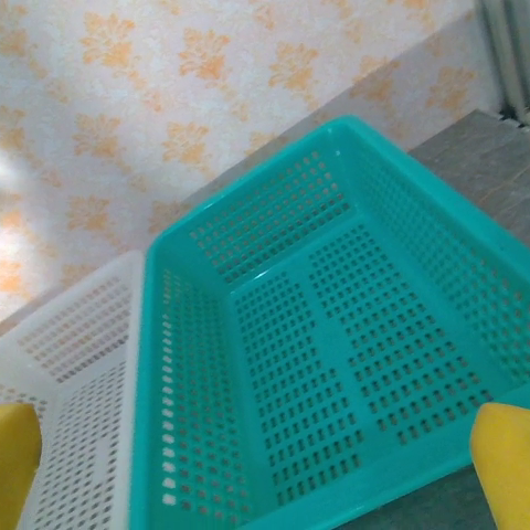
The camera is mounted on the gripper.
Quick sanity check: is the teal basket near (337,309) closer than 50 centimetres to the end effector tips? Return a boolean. True
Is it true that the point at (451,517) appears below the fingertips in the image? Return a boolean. True
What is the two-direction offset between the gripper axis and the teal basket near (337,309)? 7.7 centimetres to the right / 14.8 centimetres down
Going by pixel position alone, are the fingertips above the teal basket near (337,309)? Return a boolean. False
